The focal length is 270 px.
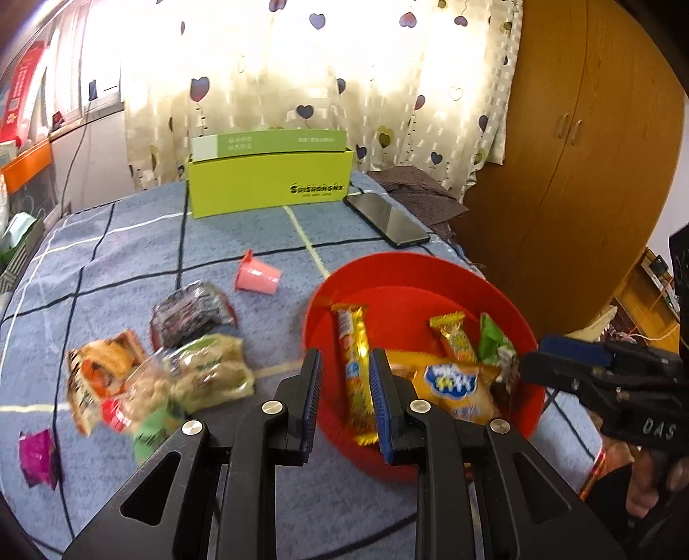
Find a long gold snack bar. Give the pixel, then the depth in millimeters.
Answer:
(354, 366), 192 millimeters

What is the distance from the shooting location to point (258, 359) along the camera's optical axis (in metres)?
0.216

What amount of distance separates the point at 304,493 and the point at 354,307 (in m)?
0.164

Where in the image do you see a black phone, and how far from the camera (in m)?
[388, 218], 0.419 m

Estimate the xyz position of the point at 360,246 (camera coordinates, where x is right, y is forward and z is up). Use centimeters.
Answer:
(2.4, 36.0, 5.9)

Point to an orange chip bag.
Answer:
(452, 384)

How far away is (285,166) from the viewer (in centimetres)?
37.2

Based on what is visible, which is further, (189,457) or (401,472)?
(401,472)

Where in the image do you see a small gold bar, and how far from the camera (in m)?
(452, 340), 0.227 m

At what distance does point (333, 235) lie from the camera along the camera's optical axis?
369 mm

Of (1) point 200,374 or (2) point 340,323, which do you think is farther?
(2) point 340,323

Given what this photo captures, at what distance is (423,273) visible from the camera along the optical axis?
28.4 cm

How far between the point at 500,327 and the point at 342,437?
0.207 m

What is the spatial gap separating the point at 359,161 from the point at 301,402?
82.5 cm

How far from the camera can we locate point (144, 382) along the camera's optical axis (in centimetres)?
13.6

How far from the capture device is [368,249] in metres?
0.357

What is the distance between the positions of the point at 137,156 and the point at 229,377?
2.170ft

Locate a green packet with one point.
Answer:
(495,345)

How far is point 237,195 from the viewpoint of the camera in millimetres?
370

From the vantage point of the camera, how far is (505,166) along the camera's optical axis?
77.7cm

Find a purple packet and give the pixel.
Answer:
(37, 457)

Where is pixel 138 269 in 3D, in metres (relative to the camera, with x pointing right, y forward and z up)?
(-0.261, 0.263, 0.025)

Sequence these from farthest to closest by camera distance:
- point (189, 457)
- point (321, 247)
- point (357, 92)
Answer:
point (357, 92)
point (321, 247)
point (189, 457)
